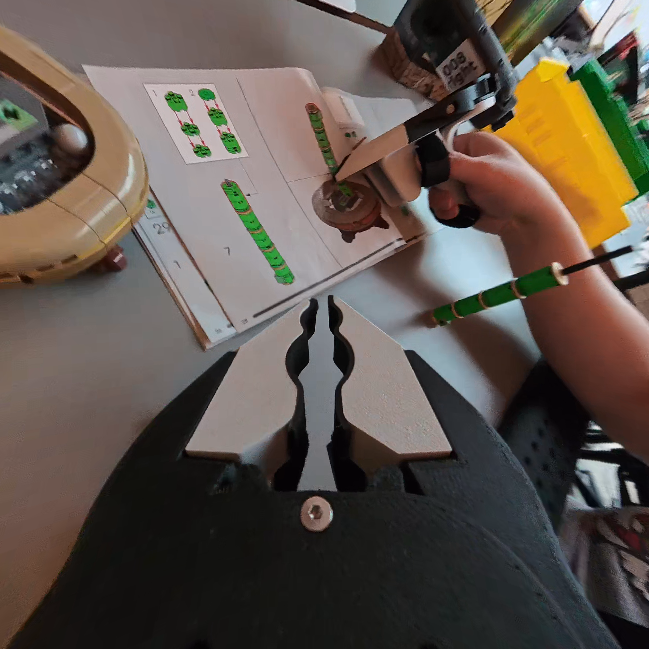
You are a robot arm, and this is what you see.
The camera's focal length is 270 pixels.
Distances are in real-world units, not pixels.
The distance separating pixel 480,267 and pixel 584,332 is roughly 12.6cm.
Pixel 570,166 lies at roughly 42.1cm from the camera.
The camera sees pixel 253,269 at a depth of 18.6cm.
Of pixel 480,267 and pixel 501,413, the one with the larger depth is pixel 480,267.
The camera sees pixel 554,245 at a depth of 25.5cm.
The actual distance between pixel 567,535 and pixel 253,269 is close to 39.5cm.
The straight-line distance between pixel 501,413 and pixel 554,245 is 17.5cm.
